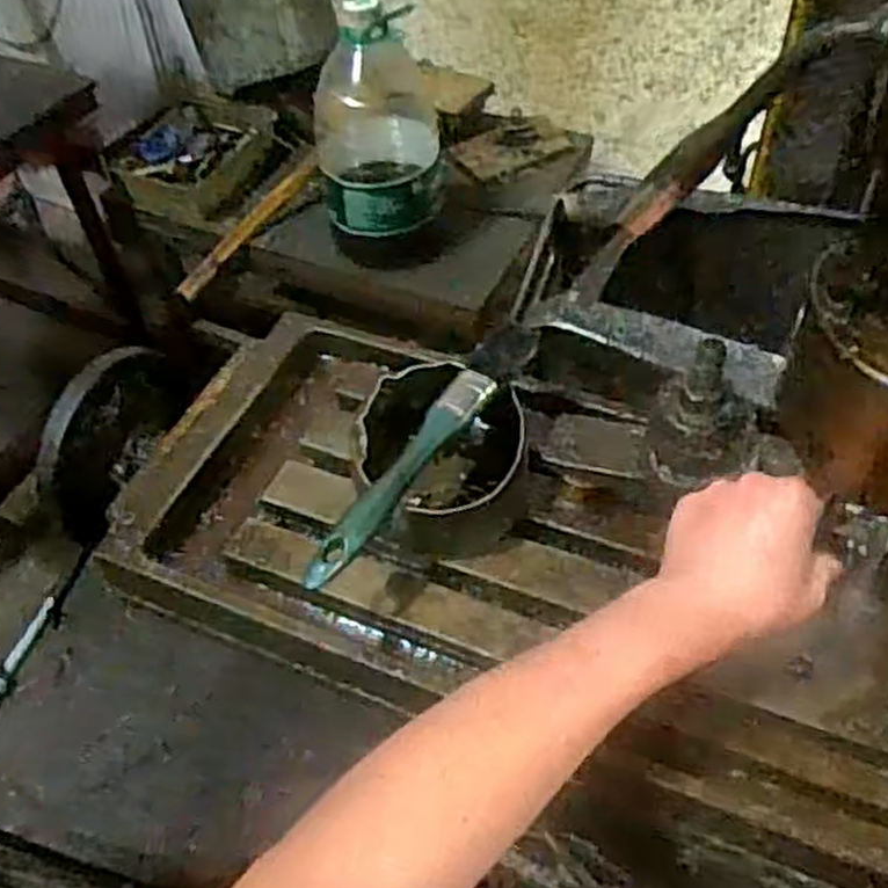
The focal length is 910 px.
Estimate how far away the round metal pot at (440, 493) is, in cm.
57.1
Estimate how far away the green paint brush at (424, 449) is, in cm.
52.3
